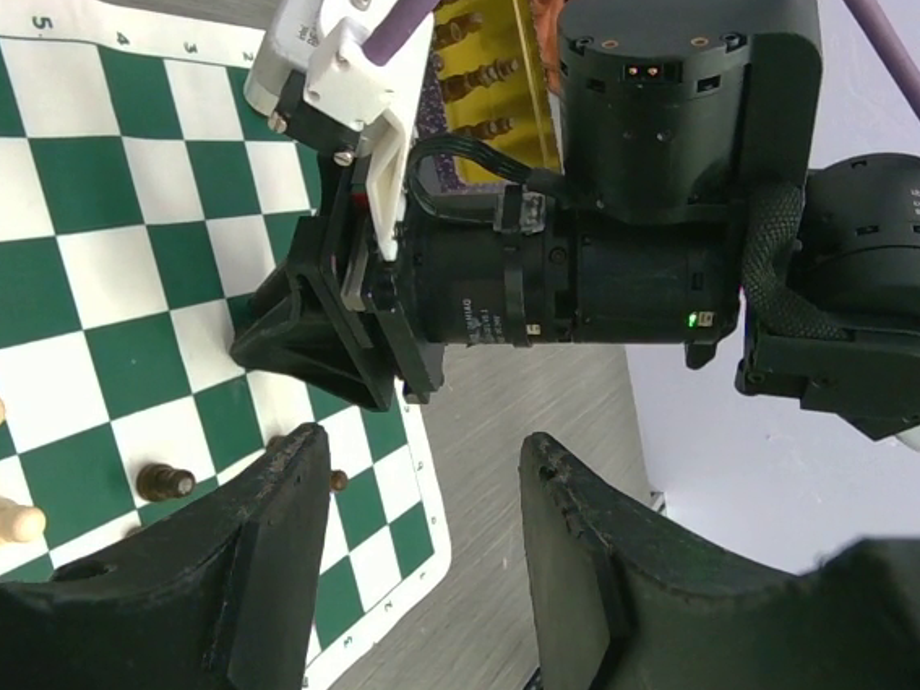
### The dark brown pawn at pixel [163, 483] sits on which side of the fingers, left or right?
left

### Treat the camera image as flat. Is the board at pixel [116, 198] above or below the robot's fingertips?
above

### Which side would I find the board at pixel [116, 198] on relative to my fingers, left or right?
left

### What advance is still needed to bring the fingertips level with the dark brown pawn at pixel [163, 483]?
5.9 cm

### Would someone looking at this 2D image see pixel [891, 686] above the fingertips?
no

